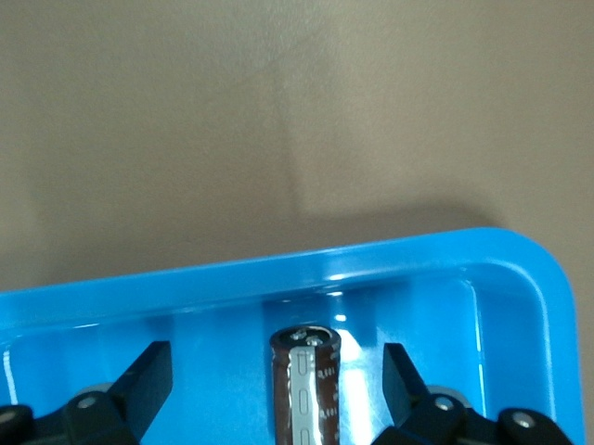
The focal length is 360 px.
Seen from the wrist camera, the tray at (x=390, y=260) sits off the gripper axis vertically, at 5.3 centimetres up.
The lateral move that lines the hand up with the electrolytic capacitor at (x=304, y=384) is 1.2 centimetres to the right.
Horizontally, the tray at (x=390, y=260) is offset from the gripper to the right.
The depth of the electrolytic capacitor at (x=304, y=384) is 13.3 centimetres.
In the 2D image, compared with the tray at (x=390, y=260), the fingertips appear lower.
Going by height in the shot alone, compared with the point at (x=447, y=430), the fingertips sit higher.
